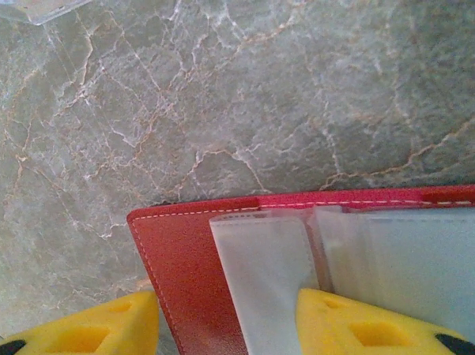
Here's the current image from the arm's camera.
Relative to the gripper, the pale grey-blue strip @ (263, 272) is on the right.
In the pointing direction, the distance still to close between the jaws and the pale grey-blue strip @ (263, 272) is 0.5 cm.
